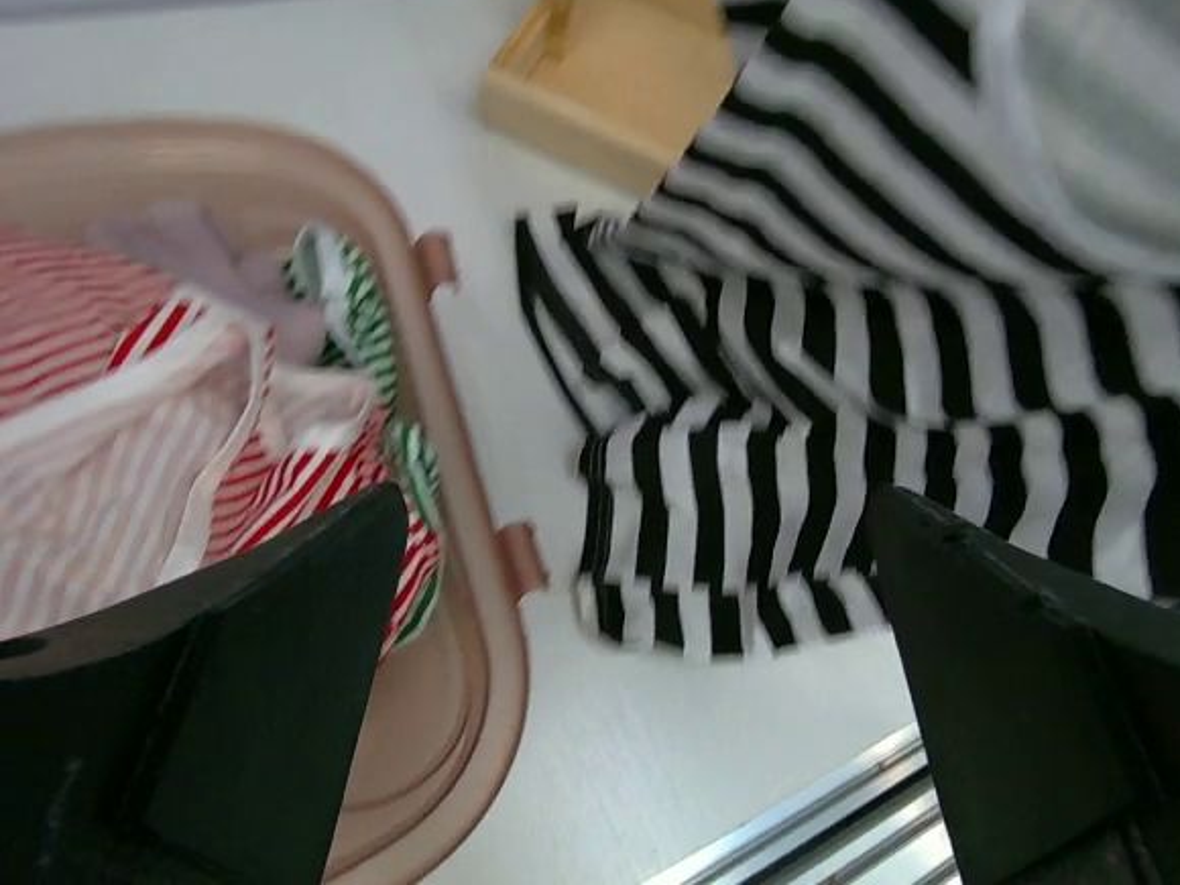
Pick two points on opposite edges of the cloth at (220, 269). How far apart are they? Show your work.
Real size ≈ 13.2 cm
Edge pixels: (130, 216), (324, 332)
Size in pixels = √((324 - 130)² + (332 - 216)²) = 226 px
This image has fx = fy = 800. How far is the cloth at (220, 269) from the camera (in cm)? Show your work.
Depth = focal length × real size / size in pixels = 800 × 13.2 / 226 = 46.7 cm
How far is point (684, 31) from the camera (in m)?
0.741
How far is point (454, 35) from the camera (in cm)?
67.5
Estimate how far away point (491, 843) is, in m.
0.439
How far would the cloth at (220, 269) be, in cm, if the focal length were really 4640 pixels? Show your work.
Depth = focal length × real size / size in pixels = 4640 × 13.2 / 226 = 271.0 cm
